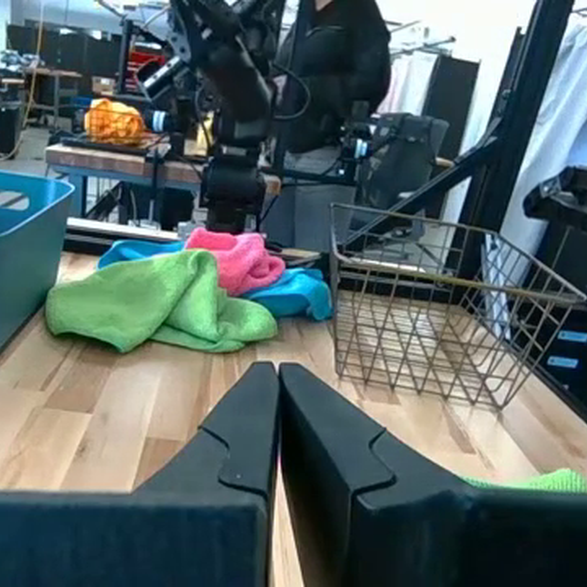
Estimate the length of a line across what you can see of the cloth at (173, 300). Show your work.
Physical size ≈ 20.6 cm
Edges: (48, 300), (247, 300)
Size in the image = 247 - 48 = 199 px
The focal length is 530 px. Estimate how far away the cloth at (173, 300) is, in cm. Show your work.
Distance from the camera = focal length · physical size / size in the image = 530 · 20.6 / 199 = 54.9 cm
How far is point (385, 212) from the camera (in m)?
0.753
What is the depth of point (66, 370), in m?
0.463
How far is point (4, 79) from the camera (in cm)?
489.6
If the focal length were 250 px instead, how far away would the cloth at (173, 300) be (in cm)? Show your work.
Distance from the camera = focal length · physical size / size in the image = 250 · 20.6 / 199 = 25.9 cm
